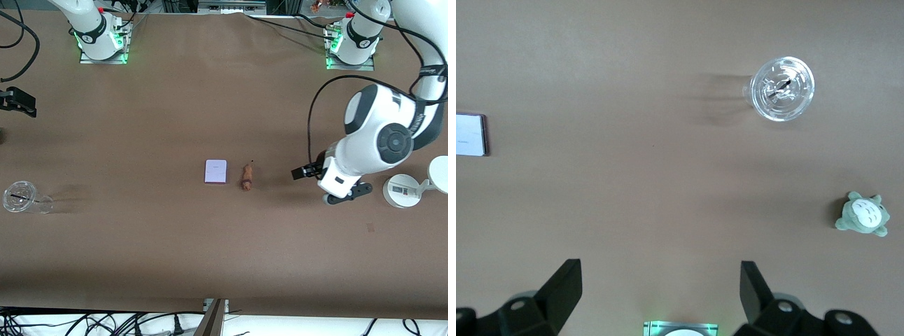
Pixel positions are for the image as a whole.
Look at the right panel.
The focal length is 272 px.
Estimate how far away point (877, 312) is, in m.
0.711
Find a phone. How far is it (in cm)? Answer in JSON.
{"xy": [471, 135], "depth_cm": 54.6}
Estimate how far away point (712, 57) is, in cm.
53.7
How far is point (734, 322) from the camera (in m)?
0.710
